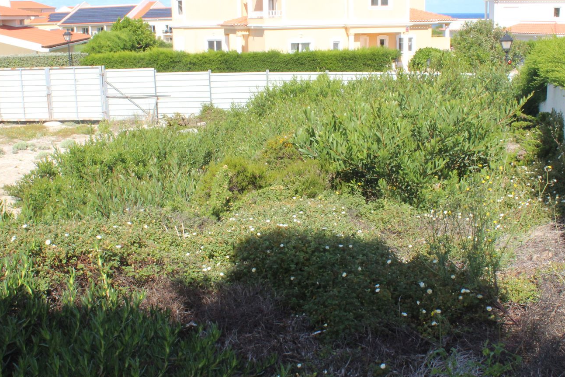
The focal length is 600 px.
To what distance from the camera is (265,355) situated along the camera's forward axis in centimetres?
413

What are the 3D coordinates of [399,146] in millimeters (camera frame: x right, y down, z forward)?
(1486, -531, 7587)

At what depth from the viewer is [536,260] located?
18.9ft

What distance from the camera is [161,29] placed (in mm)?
70578

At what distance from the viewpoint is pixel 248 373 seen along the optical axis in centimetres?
381

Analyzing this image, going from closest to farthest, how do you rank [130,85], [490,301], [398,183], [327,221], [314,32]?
[490,301]
[327,221]
[398,183]
[130,85]
[314,32]

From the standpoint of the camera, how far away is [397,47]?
134ft

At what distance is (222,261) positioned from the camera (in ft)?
18.2

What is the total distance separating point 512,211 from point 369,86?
7.02 m

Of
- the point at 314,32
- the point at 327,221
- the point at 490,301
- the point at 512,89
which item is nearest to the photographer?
the point at 490,301

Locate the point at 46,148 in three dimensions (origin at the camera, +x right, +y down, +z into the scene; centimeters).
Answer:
(-652, -111, 1653)

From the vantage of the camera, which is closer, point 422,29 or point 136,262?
point 136,262

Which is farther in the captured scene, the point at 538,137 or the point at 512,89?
the point at 512,89

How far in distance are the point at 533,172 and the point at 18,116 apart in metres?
17.6

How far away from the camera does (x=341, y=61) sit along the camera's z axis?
28737 mm

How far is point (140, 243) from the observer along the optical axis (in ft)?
18.5

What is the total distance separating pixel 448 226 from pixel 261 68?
77.2ft

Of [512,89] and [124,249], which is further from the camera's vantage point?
[512,89]

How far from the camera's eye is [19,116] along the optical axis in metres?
20.7

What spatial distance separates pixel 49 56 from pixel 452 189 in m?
27.9

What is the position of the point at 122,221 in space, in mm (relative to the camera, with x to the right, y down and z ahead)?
(-1682, 340, 6305)

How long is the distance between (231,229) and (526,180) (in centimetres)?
480

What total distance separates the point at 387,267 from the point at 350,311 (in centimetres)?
74
